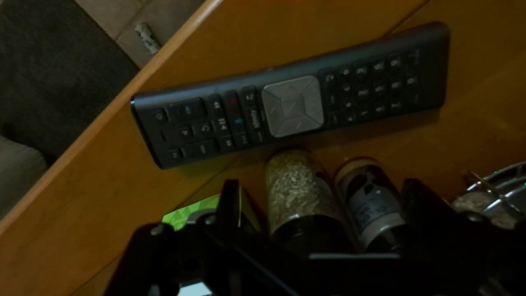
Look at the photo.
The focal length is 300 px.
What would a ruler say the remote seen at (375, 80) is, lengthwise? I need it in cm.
About 18.5 cm
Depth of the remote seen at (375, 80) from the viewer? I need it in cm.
About 17.4 cm
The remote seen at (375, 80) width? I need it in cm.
About 4.3 cm
